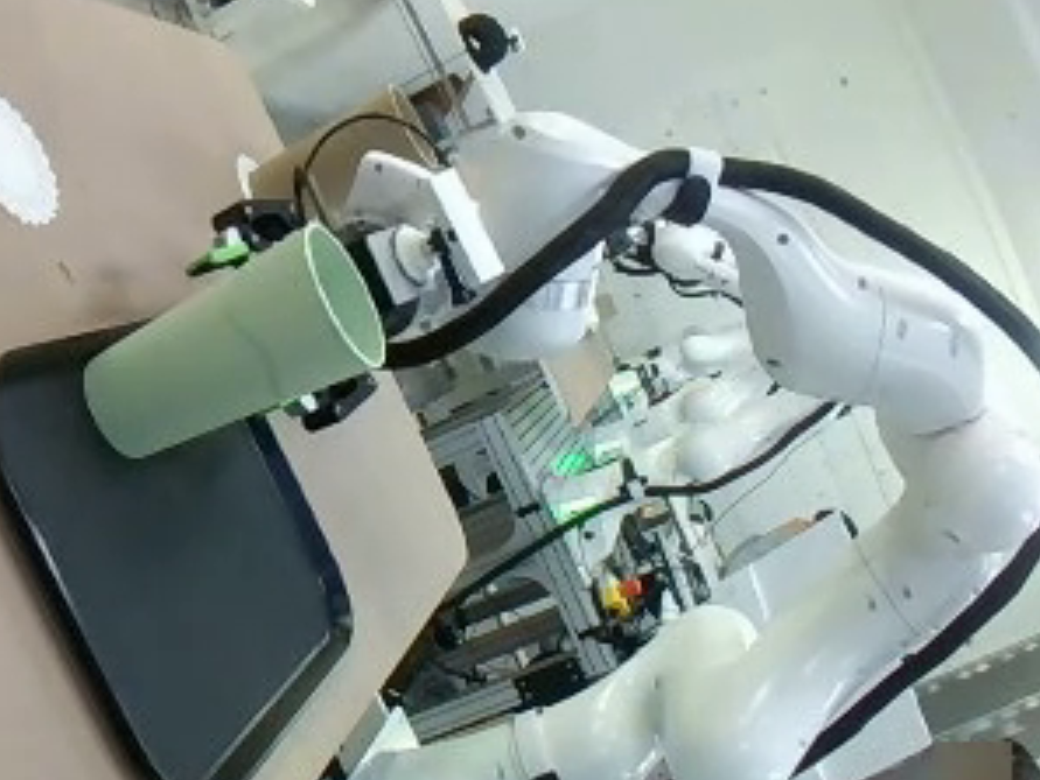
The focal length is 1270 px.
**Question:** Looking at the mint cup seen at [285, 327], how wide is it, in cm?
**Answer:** 7.4

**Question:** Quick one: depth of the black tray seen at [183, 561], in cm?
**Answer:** 74.0

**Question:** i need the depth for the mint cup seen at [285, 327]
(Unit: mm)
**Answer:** 647

